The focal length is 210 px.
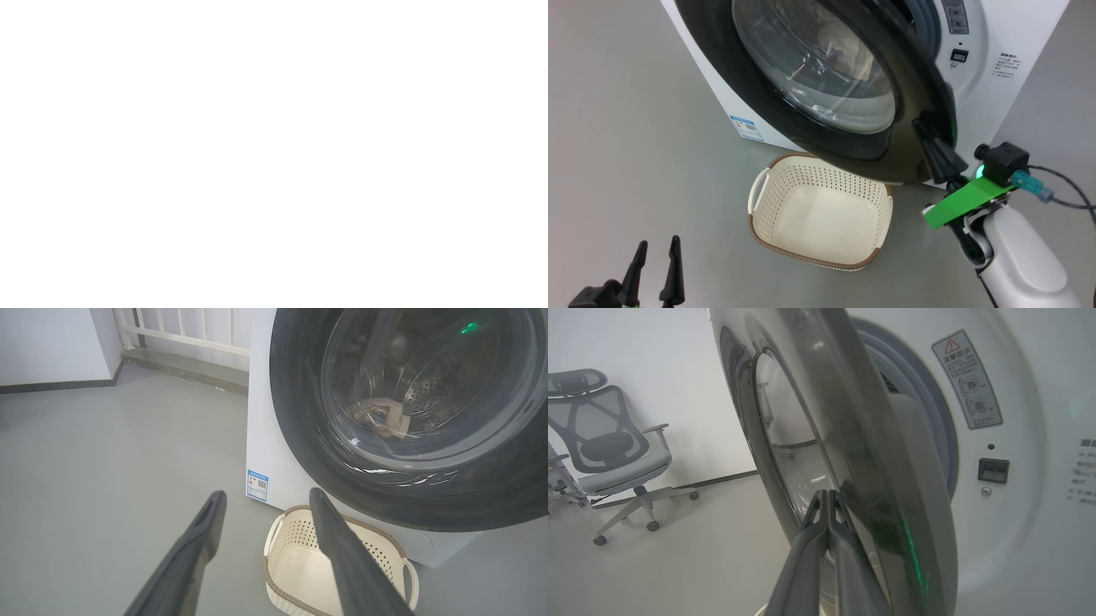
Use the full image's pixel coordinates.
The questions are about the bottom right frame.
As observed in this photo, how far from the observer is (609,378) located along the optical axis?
1.36m

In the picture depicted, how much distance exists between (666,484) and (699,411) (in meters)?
0.71

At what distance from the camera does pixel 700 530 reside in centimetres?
105.8

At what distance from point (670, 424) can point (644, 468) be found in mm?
458

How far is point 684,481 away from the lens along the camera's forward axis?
1681 mm

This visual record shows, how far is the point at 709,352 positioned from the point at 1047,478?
1642 millimetres

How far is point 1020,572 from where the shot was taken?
172mm

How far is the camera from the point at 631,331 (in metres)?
1.26

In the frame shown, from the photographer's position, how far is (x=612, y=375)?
1352 millimetres

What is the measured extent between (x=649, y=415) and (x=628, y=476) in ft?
1.86

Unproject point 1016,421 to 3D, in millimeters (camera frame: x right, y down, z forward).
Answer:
(138, -28, 146)

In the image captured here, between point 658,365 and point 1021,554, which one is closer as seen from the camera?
point 1021,554

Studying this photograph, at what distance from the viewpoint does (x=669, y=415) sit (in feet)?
4.85

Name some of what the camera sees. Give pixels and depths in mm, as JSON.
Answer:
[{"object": "latch socket", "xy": [993, 470], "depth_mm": 175}, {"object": "grey office chair", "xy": [613, 449], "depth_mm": 1358}]

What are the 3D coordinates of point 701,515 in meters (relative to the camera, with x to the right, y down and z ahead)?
(-0.711, 0.319, 1.215)

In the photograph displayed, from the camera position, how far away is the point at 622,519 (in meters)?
1.31

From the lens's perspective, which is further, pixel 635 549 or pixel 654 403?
pixel 654 403

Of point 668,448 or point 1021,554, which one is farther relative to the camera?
point 668,448
